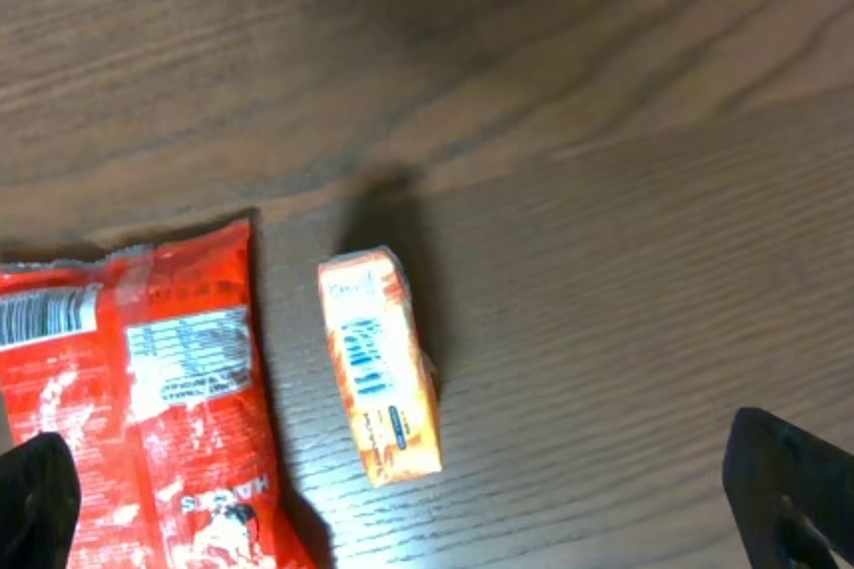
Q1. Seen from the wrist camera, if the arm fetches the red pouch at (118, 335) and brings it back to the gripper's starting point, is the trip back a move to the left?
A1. no

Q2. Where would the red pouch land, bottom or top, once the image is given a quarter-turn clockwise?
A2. top

